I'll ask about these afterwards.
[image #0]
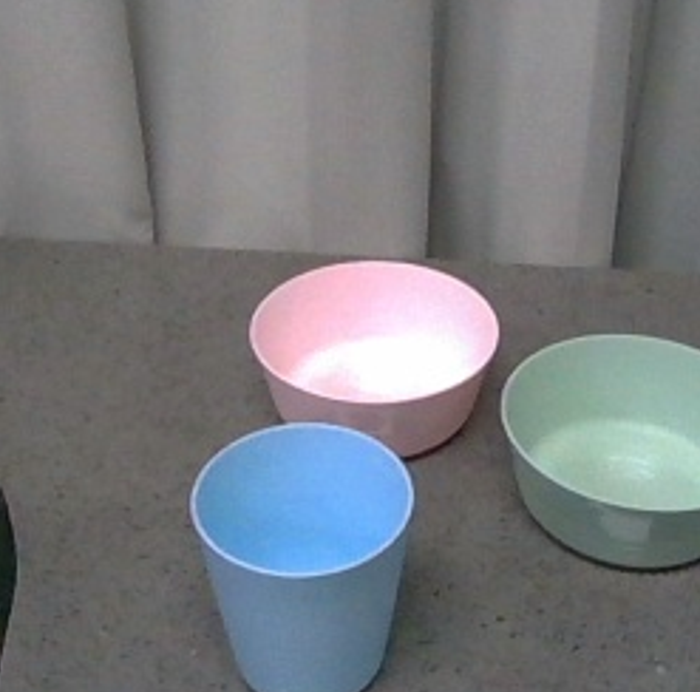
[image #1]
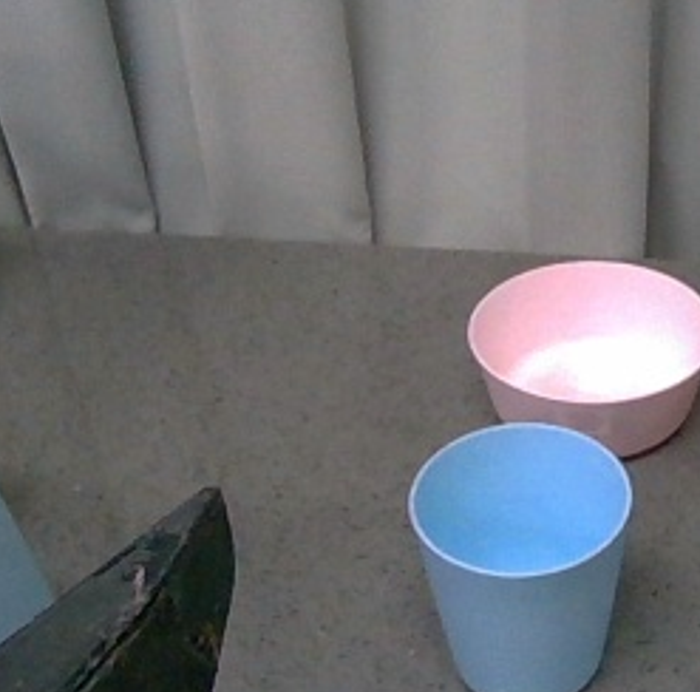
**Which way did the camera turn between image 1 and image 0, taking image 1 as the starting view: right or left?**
Right

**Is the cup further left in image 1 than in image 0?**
No

